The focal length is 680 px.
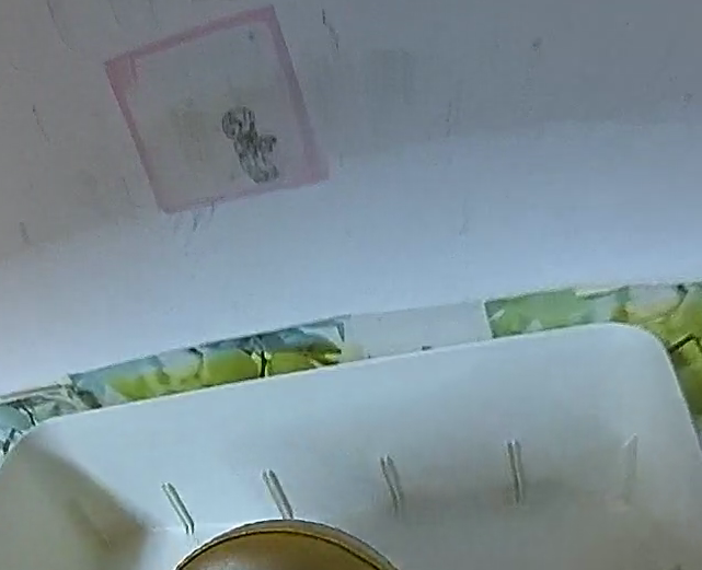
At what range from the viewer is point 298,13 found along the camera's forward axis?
0.23 m

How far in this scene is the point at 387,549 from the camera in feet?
0.97

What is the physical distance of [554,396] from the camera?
0.884 ft

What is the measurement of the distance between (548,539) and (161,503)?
20.3cm

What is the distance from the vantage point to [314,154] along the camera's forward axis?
25.2cm

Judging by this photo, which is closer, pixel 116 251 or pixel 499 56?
pixel 499 56

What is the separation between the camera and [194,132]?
0.838ft

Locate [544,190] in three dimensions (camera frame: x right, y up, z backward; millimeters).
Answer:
(70, 37, -240)

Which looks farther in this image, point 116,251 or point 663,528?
point 116,251

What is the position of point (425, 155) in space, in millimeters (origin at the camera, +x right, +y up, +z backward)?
(27, 48, -244)

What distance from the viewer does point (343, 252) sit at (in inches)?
10.66

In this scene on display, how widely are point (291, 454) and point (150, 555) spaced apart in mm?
107

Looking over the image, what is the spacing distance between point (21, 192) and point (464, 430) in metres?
0.23

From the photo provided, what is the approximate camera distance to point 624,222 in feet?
0.78

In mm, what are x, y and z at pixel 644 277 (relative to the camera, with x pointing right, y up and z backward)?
(113, 8, -246)

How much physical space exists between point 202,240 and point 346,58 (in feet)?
0.33

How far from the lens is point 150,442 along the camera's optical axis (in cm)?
31.9

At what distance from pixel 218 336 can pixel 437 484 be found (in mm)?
122

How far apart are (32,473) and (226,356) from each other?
0.410ft

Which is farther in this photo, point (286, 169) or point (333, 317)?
point (333, 317)

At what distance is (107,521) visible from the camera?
13.59 inches

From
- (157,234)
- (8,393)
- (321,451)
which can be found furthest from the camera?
(8,393)

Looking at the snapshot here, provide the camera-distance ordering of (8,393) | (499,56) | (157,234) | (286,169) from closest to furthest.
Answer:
(499,56)
(286,169)
(157,234)
(8,393)
